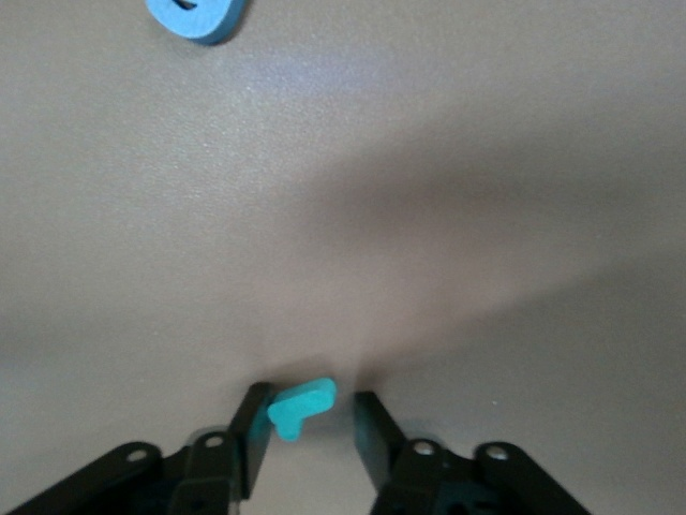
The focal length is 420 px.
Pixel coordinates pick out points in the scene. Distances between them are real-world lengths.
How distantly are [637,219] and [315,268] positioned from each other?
0.103 metres

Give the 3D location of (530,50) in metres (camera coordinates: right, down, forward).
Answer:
(0.053, -0.060, 0.119)

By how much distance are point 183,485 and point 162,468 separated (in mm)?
25

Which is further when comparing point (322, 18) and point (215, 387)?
point (215, 387)

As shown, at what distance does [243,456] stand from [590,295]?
0.395 feet

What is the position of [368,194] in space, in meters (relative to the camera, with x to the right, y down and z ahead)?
(0.007, -0.021, 0.134)

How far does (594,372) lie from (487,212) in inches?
2.65

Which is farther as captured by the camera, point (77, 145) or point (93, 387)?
point (93, 387)

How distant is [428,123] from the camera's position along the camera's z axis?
0.416 ft

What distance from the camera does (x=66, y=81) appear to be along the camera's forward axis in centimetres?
13.5

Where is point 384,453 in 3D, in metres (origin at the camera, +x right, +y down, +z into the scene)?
(0.011, 0.053, 0.114)

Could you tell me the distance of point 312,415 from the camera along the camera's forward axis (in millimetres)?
156

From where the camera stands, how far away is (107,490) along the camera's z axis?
9.4 cm

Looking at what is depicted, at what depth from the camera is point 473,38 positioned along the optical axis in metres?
0.120

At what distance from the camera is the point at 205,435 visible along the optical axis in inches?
4.57

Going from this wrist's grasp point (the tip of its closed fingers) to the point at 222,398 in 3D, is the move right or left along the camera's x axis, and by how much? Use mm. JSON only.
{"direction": "left", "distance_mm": 36}

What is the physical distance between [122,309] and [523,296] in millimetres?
143

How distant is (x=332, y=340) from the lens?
14.8 cm

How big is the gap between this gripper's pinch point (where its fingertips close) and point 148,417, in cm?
6.8

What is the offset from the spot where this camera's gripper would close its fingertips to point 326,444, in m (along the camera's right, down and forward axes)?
(0.003, 0.011, -0.005)

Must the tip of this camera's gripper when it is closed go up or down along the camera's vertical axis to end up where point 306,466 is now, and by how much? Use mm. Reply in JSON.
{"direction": "down", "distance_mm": 22}

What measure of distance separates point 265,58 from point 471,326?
4.30 inches

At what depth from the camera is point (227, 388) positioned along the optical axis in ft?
0.516

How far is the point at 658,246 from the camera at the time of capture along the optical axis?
0.420ft

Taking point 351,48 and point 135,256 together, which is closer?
point 351,48
